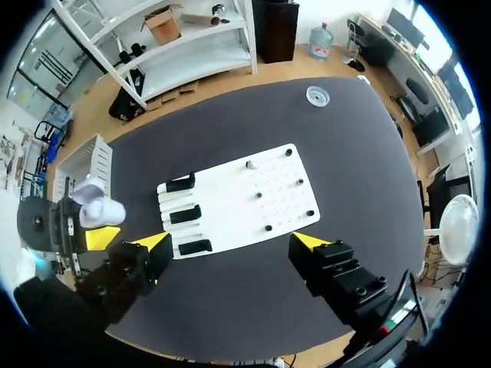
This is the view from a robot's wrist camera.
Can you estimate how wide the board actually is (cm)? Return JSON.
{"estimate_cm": 16.1}
